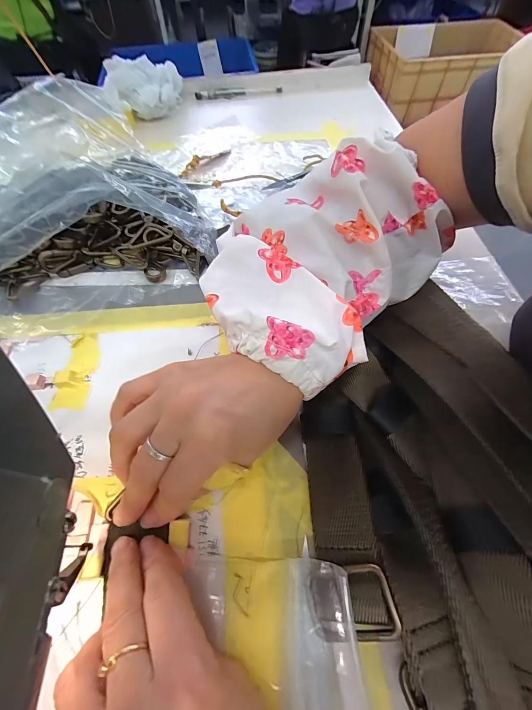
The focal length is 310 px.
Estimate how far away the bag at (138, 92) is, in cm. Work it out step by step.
Endpoints: (103, 86), (183, 86)
True size ~ 12.2 cm
Size in the image = 183 - 103 = 80 px
Depth = focal length * true size / size in the image = 310 * 12.2 / 80 = 47.3 cm
